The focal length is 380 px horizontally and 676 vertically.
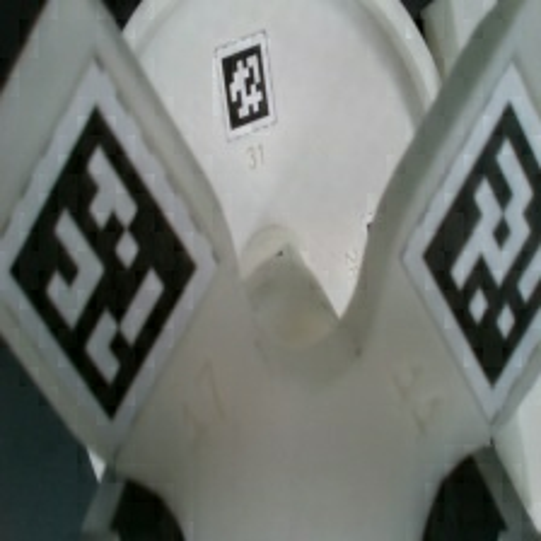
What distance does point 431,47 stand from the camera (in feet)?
0.626

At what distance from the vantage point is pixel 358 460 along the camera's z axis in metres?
0.065

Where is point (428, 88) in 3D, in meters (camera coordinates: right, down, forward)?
(0.075, -0.049, 0.187)

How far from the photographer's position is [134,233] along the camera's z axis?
0.179ft

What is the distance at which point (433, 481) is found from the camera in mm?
67

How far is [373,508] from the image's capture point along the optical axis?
0.066 metres

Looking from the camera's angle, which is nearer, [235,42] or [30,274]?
[30,274]

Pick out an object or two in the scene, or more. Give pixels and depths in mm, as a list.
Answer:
- disc (315, 97): 194 mm

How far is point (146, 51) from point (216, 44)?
34 millimetres

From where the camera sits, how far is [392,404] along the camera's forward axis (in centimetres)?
6.4

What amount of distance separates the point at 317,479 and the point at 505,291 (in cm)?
3.5

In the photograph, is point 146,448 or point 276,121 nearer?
point 146,448

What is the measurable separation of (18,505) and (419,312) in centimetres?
23.2

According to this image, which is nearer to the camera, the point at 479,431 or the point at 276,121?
the point at 479,431

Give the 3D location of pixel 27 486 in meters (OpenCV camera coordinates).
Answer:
(-0.135, 0.068, 0.209)

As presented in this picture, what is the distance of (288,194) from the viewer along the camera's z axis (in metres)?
0.198

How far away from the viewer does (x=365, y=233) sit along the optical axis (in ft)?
0.667

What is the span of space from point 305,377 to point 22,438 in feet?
0.669
